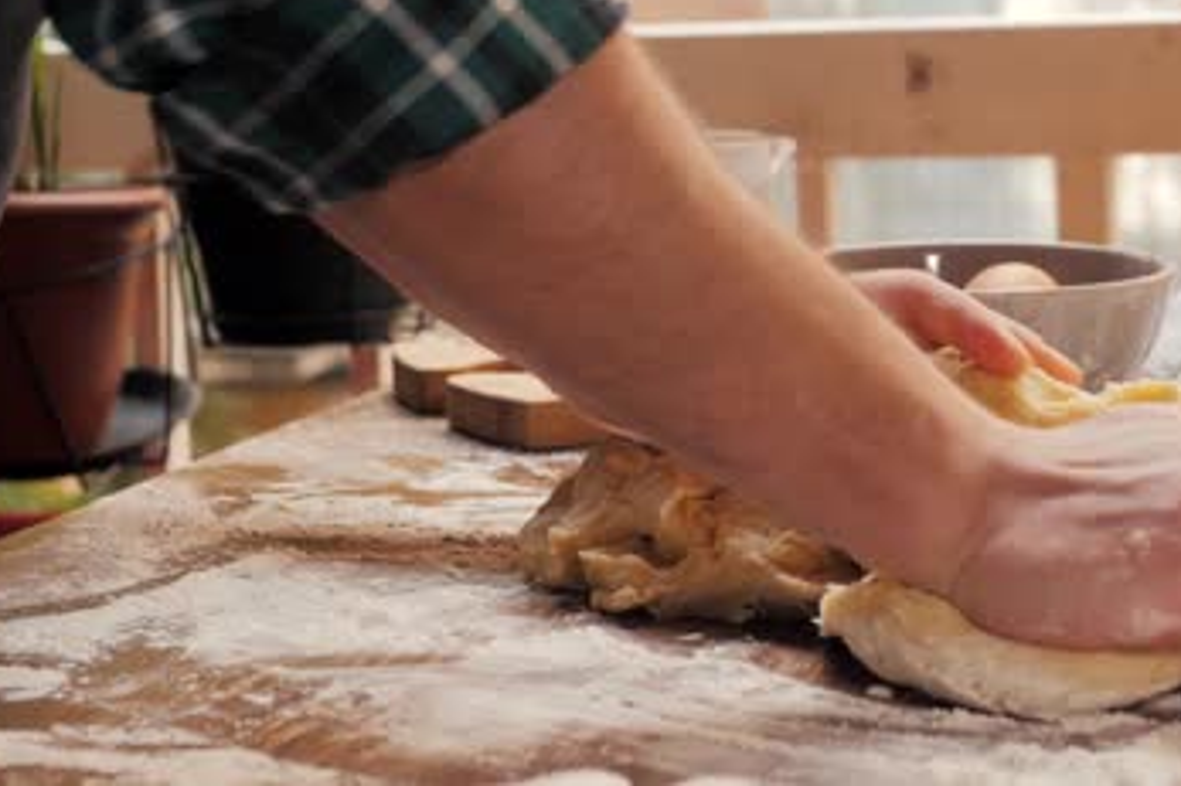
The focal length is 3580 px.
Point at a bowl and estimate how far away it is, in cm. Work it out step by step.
Position in the image: (1066, 311)
Opposite edges: (835, 250), (1158, 321)
Apparent span = sqrt((1158 - 835)^2 + (321 - 250)^2) = 331 px
True span: about 15.8 cm
Distance from the camera = focal length * true span / apparent span = 3580 * 15.8 / 331 = 170.9 cm
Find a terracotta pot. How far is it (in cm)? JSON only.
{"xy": [49, 328], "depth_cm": 221.8}
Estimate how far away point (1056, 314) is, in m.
1.687
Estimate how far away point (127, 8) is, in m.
1.296
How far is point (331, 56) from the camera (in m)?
1.296
